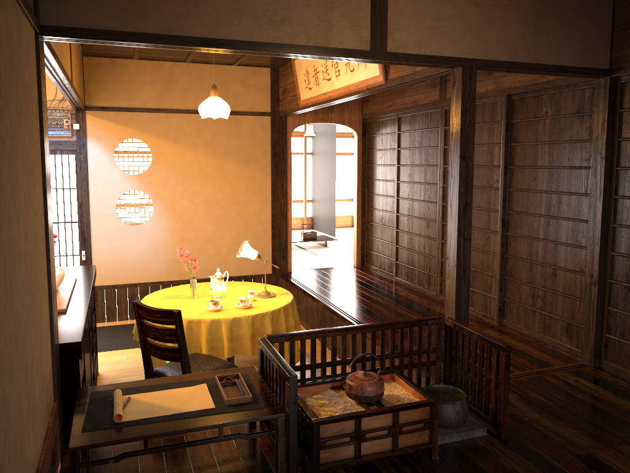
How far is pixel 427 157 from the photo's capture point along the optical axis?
230 inches

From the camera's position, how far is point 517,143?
4555 millimetres

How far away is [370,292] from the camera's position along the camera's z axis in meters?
6.02

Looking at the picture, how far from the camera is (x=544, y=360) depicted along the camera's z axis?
3.97 meters

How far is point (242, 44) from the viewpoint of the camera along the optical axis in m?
2.78

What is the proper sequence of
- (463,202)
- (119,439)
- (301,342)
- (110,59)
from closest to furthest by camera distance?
(119,439) < (301,342) < (463,202) < (110,59)

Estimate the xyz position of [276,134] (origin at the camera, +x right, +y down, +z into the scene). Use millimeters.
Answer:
(-485, -1085, 6875)

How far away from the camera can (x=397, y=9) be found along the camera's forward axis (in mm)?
3060

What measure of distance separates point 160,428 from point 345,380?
917mm

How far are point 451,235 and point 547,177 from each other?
4.53 ft

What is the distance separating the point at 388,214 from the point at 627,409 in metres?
3.92

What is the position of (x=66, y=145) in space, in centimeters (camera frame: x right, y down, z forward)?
(-277, -84, 607)

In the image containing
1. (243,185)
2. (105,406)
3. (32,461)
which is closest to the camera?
(32,461)

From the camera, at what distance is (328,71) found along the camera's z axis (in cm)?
510

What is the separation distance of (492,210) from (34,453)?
13.0 feet

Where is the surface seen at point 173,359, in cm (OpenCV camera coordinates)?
(-91, 89, 350)

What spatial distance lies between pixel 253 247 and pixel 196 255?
72 cm

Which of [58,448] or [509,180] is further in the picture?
[509,180]

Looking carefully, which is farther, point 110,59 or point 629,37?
point 110,59

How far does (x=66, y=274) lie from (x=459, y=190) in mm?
3143

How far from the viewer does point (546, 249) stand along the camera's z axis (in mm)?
4313

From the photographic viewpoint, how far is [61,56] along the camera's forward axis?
3.55 metres

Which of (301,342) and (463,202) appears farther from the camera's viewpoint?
(463,202)
